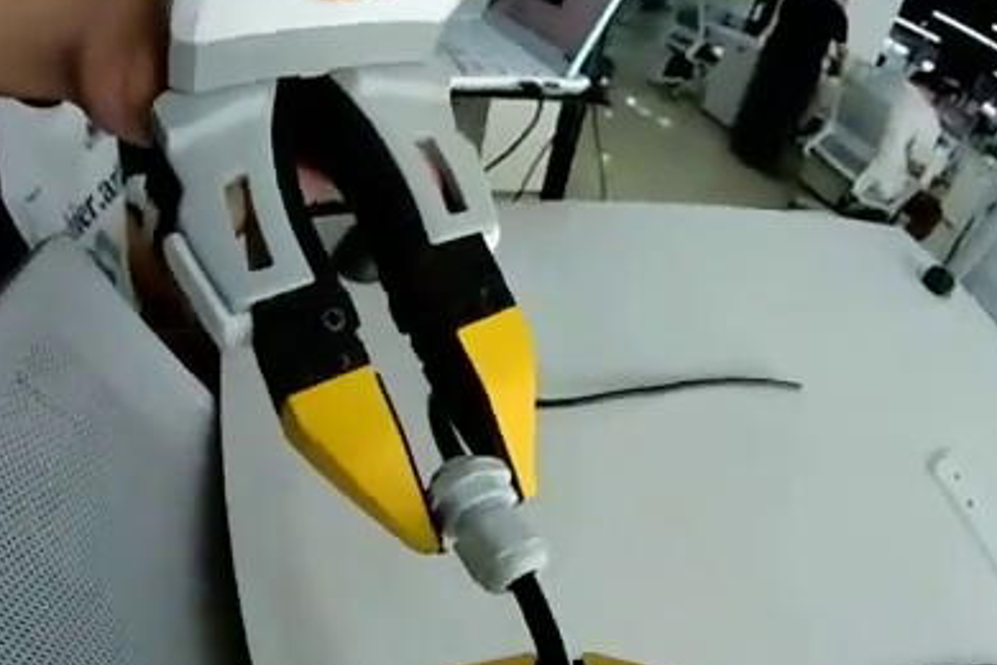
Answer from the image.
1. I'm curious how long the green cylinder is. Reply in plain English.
This photo doesn't show any green cylinder.
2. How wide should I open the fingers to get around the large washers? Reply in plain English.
I don't see any large washers in this image.
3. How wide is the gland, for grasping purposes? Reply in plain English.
Somewhere near 0.019 meters.
